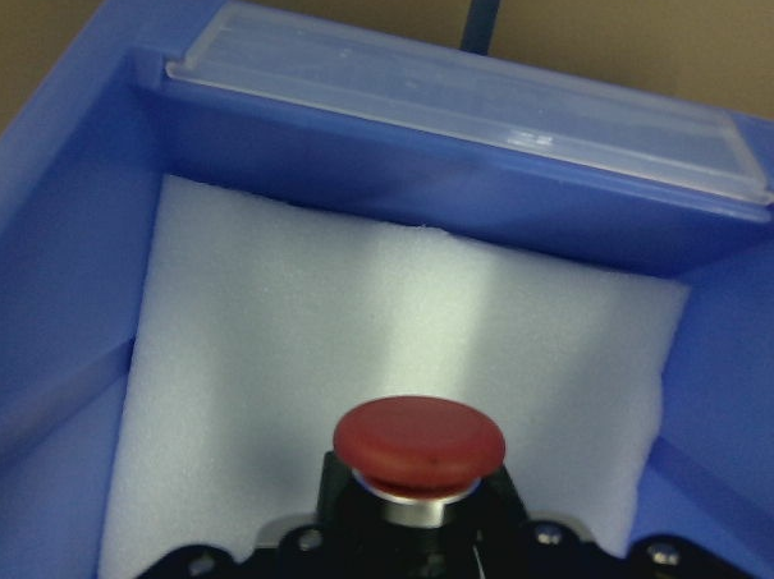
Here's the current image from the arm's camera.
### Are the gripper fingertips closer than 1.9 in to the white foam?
no

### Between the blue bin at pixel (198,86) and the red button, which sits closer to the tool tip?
the red button

